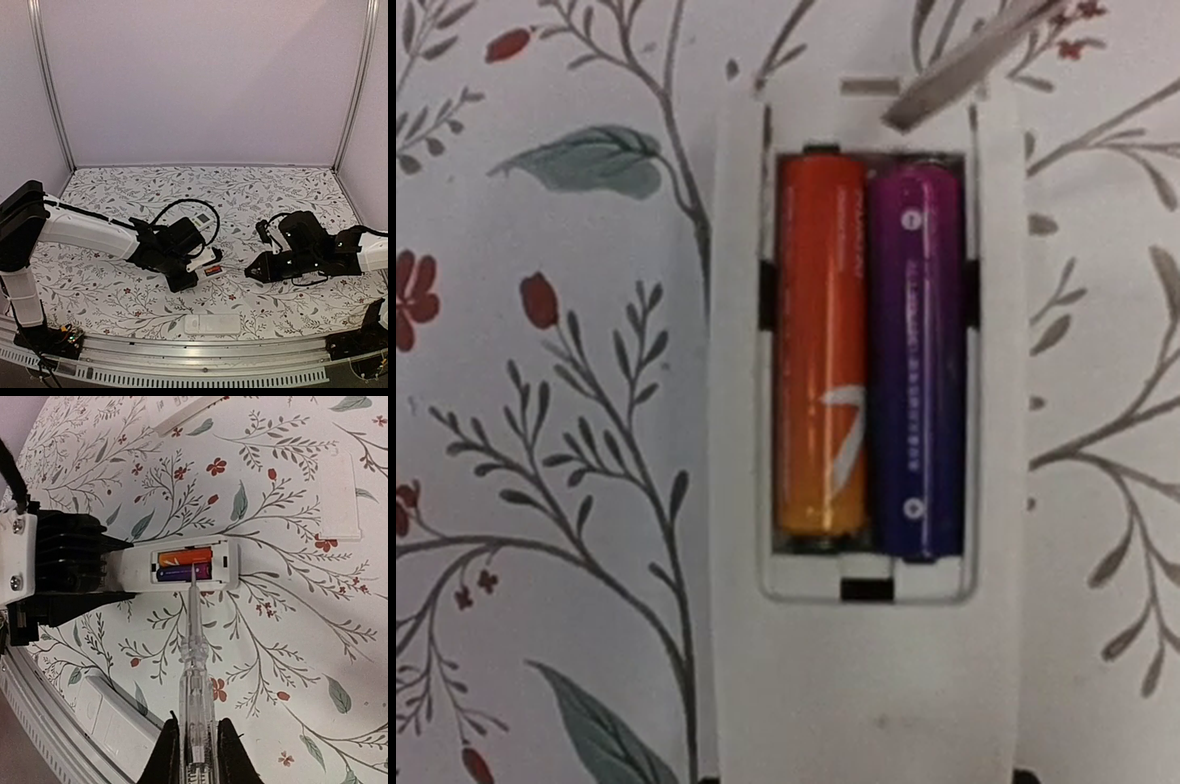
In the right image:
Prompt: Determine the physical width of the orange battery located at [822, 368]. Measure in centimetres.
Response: 1.0 centimeters

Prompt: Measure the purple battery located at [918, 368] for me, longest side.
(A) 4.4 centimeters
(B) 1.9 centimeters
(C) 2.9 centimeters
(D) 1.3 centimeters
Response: A

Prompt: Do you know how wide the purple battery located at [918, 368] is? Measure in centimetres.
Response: 1.0 centimeters

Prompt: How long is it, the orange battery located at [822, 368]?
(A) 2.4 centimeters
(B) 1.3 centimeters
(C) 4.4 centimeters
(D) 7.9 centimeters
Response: C

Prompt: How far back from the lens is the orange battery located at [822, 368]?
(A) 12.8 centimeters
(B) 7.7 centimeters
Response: B

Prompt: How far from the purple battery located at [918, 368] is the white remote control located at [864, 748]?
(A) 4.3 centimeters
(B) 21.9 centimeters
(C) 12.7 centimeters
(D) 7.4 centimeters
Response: A

